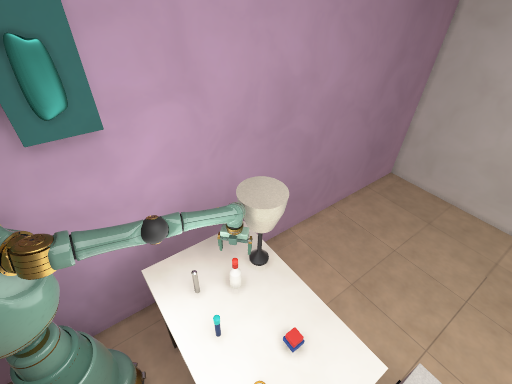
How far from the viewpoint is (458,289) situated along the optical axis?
2.20 metres

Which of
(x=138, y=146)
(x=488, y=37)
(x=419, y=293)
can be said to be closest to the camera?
(x=138, y=146)

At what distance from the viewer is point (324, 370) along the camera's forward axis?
3.356 feet

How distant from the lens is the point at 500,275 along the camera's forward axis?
2315 millimetres

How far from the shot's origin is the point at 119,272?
1690mm

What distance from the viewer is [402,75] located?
96.80 inches

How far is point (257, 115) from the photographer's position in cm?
169.8

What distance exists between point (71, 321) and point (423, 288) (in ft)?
8.15

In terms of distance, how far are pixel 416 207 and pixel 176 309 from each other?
8.976 ft

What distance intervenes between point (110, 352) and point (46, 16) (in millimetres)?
1581

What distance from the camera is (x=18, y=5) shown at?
81.5 cm

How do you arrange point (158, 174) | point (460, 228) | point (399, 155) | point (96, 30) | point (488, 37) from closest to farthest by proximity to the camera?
point (96, 30)
point (158, 174)
point (488, 37)
point (460, 228)
point (399, 155)

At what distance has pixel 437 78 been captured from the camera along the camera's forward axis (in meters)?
2.71

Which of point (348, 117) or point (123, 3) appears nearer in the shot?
point (123, 3)

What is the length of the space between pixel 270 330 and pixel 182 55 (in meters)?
1.25

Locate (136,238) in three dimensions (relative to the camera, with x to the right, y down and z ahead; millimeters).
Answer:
(-375, 146, 873)

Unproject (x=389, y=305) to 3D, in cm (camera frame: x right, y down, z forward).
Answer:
(99.5, 84.6, 207.5)

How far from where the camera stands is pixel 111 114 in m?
1.20

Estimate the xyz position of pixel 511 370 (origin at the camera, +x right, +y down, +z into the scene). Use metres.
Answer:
(1.609, 1.124, 1.753)

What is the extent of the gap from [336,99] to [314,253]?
1.28 m

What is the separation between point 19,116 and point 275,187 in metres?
0.95

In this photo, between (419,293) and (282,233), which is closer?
(419,293)

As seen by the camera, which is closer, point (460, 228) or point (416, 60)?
point (416, 60)
